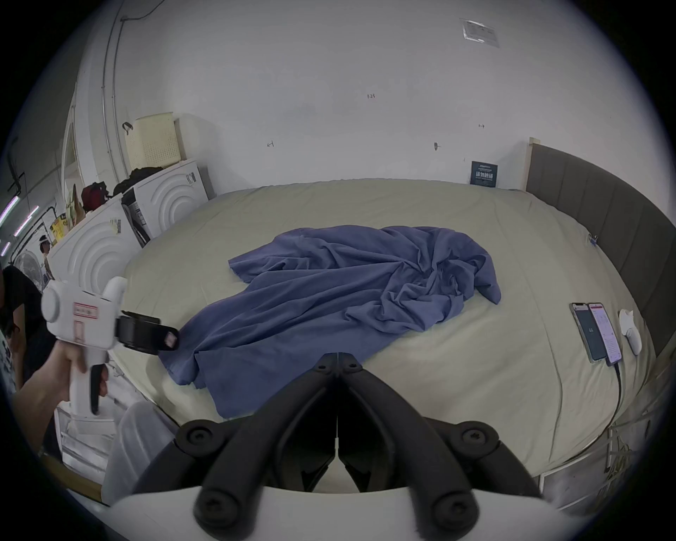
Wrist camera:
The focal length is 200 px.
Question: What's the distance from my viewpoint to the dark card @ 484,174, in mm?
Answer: Around 889 mm.

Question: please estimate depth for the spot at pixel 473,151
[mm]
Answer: Around 836 mm.

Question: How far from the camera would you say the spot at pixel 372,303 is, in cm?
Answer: Around 29.2 cm.

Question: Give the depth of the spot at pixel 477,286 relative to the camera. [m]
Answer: Around 0.306 m.

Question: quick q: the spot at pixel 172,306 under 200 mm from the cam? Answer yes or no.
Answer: No.

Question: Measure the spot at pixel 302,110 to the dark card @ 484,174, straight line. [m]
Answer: Around 1.141 m.

